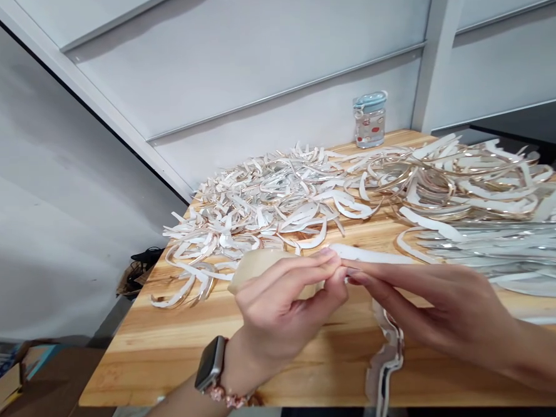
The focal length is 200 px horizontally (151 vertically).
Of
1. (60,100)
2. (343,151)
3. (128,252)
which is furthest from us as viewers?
(128,252)

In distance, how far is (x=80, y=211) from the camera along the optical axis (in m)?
1.05

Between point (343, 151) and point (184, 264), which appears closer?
point (184, 264)

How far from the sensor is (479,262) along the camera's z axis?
0.26m

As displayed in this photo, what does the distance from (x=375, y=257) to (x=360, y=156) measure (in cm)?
48.5

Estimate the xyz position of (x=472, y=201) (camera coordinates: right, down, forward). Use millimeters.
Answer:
(270, -13, 301)

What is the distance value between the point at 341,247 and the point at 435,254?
0.527 ft

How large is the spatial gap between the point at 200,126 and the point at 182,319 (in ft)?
2.39

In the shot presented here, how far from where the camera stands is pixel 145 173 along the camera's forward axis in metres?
1.12

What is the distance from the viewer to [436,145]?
36.5 cm

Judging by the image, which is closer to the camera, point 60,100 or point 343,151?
point 343,151

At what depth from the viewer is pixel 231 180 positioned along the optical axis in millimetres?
625

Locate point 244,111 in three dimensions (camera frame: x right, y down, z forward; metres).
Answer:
(-0.111, -0.425, 0.647)

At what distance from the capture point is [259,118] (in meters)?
0.67

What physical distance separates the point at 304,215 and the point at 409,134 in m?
0.56

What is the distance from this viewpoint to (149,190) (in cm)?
116.1

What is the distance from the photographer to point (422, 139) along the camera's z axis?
633mm

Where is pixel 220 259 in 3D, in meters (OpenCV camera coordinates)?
(-0.117, 0.137, 0.385)

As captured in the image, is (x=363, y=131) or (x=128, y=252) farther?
(x=128, y=252)

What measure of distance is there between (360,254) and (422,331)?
101 millimetres

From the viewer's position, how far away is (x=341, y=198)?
440 millimetres

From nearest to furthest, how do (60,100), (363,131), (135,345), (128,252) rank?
1. (135,345)
2. (363,131)
3. (60,100)
4. (128,252)

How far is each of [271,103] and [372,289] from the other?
2.352ft
